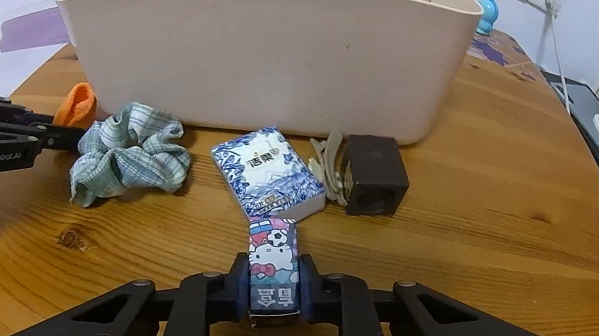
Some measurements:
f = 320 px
Which of these two is further from the camera: the dark cube @ (374, 175), the cartoon-printed box @ (274, 265)? Answer in a sentence.
=> Depth comparison of the dark cube @ (374, 175) and the cartoon-printed box @ (274, 265): the farther is the dark cube.
Compared to 2.1 centimetres, is the blue-patterned tissue pack @ (268, 173) wider?
=> Yes.
Find the distance between the cartoon-printed box @ (274, 265) and the blue-patterned tissue pack @ (268, 173). A rough figure will do. Answer in a sentence.
=> The direct distance between the cartoon-printed box @ (274, 265) and the blue-patterned tissue pack @ (268, 173) works out to 7 centimetres.
